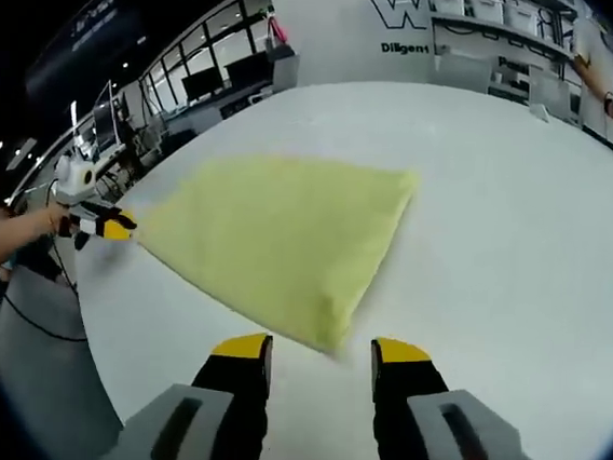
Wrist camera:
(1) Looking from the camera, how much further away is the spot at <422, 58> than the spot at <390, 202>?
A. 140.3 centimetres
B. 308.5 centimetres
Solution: A
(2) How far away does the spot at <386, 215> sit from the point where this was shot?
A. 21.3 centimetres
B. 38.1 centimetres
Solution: A
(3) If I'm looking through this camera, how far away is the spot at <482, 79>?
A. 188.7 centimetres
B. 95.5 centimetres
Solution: B
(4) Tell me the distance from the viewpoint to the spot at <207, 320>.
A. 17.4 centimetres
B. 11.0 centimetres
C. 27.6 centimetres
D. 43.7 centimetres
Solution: A
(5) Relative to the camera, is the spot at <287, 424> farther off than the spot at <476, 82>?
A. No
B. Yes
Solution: A
